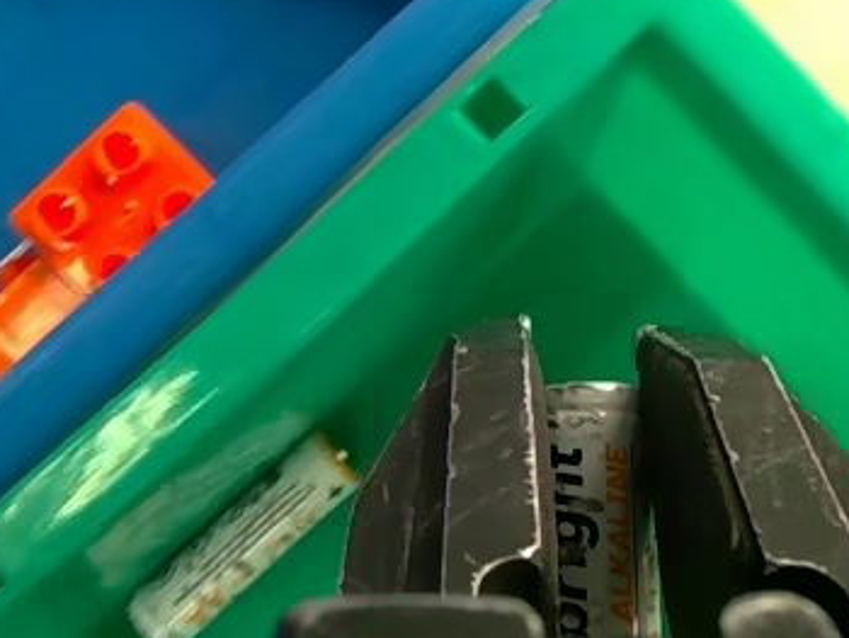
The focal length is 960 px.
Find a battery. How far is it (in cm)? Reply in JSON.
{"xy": [311, 483], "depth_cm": 17.3}
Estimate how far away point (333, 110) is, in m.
0.12
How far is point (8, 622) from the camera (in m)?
0.12
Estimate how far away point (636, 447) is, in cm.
10.4
